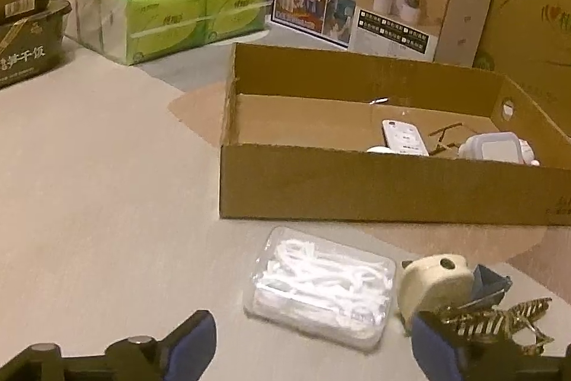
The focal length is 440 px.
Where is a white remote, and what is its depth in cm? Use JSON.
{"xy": [404, 137], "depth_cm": 43.1}
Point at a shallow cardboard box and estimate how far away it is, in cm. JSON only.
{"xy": [386, 190], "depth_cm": 32.7}
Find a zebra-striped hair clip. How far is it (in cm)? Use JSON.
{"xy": [495, 319], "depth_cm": 26.8}
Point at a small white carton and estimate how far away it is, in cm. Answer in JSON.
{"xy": [421, 1], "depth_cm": 47.7}
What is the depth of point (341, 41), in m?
0.672
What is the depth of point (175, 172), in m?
0.365
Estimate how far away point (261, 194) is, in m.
0.316
